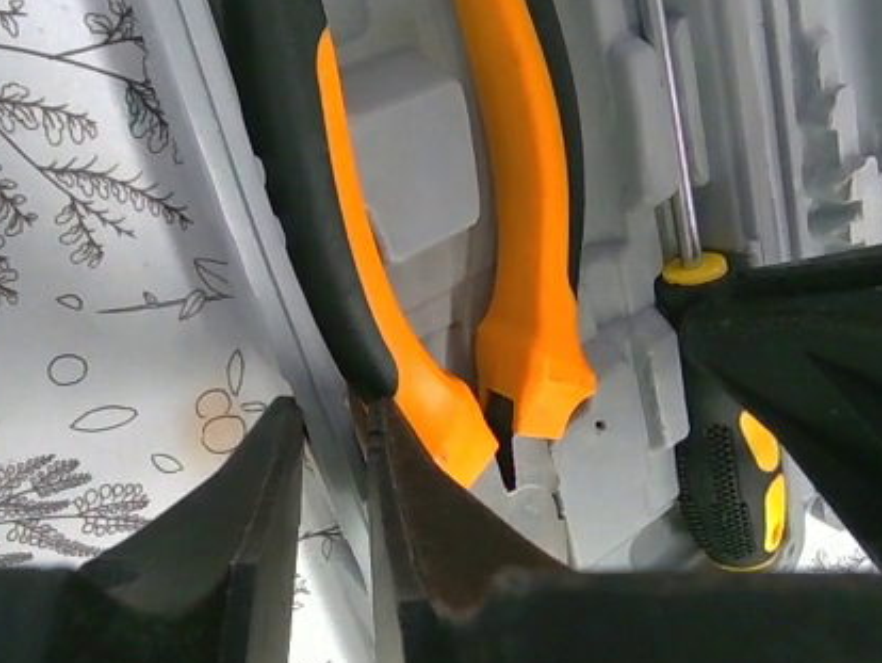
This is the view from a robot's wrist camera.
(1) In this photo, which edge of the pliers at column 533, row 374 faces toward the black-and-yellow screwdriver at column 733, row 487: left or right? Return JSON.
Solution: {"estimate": "right"}
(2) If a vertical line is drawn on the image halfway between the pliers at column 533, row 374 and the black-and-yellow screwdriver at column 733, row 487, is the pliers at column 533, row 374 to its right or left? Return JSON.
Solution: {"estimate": "left"}
